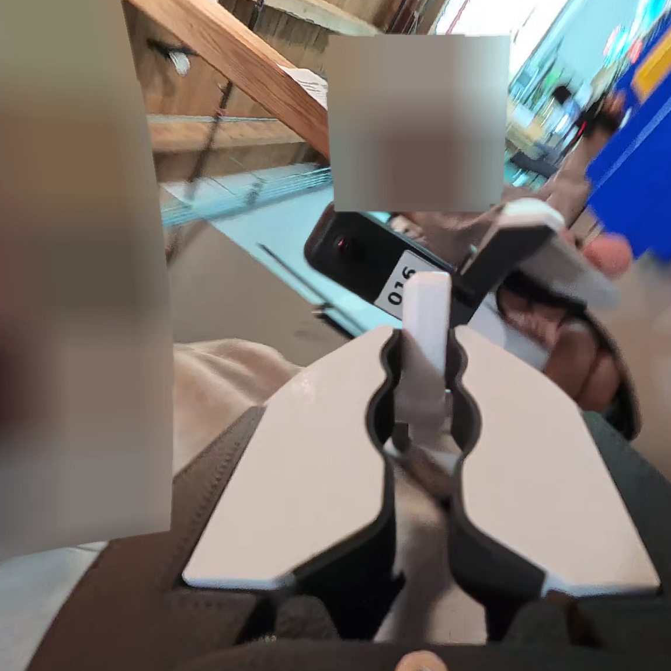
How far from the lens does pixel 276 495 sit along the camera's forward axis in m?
0.079

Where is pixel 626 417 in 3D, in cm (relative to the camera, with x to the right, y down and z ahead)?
(14.2, 4.0, 20.3)

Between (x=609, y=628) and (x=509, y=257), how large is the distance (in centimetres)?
13.0

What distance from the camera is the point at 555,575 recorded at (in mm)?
59

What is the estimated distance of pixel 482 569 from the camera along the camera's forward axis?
0.222 feet

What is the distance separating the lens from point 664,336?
1.059 feet

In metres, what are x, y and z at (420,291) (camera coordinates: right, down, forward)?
(0.024, -0.012, 0.124)

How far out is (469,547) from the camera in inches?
2.67

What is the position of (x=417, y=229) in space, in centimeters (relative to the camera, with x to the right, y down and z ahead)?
(25.0, -29.7, 133.0)

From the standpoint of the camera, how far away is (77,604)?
0.067 meters

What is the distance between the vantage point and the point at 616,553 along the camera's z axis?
0.060m

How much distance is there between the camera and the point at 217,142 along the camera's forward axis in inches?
177.32

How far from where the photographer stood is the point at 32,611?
8.66 inches
